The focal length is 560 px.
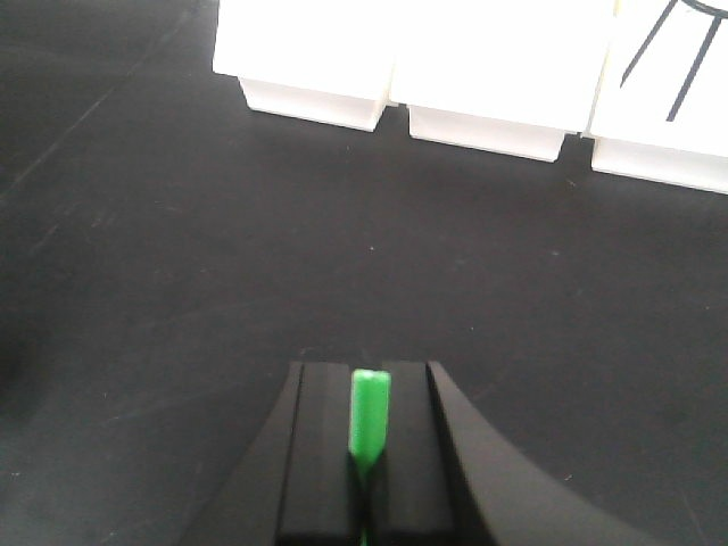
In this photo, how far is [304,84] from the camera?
0.48m

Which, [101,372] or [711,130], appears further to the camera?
[711,130]

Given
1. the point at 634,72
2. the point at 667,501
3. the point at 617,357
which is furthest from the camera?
the point at 634,72

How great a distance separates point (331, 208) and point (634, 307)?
0.772 feet

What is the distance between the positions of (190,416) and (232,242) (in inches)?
5.60

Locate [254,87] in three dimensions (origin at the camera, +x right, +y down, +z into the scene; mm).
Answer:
(-104, -156, 520)

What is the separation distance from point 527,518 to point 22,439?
0.37m

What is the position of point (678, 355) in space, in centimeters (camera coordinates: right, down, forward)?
(19.9, 6.4, 36.6)

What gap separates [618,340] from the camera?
1.228 ft

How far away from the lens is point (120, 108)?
55.9cm

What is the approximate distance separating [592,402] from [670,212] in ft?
0.62

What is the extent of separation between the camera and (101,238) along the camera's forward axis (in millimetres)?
448

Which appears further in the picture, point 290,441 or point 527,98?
point 527,98

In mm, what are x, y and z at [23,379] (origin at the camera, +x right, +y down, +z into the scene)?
(-224, 81, 369)

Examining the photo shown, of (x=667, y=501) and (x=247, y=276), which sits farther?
(x=247, y=276)

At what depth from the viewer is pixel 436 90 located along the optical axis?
454mm

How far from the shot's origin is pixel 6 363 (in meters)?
0.38

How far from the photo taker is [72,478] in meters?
0.33

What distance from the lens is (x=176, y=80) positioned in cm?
58.9

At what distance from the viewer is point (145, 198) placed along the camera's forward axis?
476mm

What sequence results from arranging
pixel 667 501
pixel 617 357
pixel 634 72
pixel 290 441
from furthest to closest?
pixel 634 72 → pixel 617 357 → pixel 667 501 → pixel 290 441

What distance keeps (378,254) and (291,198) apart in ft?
0.31

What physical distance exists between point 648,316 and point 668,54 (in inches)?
8.31
